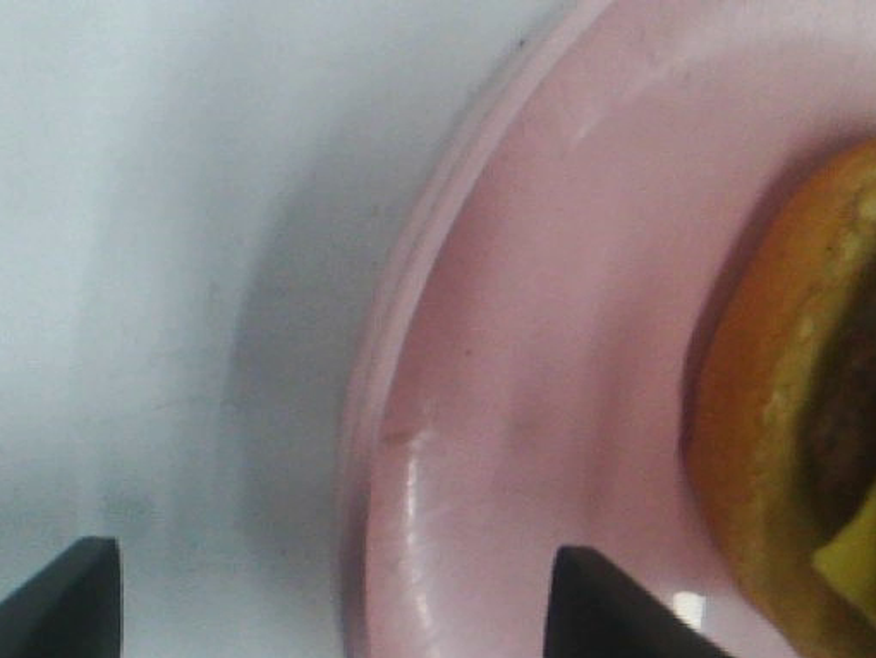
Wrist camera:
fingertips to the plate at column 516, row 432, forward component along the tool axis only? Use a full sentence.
In the pointing direction, the distance still to close between the jaws and the plate at column 516, row 432 is 30 mm.
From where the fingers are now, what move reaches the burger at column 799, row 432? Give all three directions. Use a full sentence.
The three-part move needed to put the fingertips on the burger at column 799, row 432 is 71 mm to the right, 17 mm up and 20 mm forward.
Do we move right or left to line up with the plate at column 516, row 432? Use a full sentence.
Measured against the claw, the plate at column 516, row 432 lies right.
